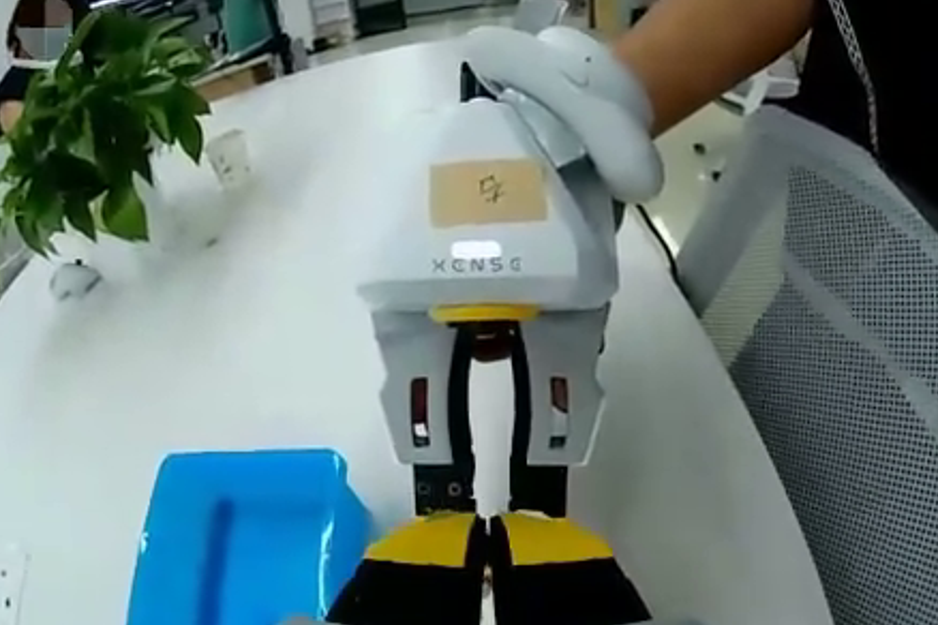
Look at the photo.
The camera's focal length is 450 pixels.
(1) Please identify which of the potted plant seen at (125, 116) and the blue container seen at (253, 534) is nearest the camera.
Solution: the blue container
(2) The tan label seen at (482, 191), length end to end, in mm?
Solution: 24 mm
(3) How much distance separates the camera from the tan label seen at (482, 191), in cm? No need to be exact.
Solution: 10 cm
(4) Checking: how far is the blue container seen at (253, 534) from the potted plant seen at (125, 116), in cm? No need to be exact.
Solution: 45 cm
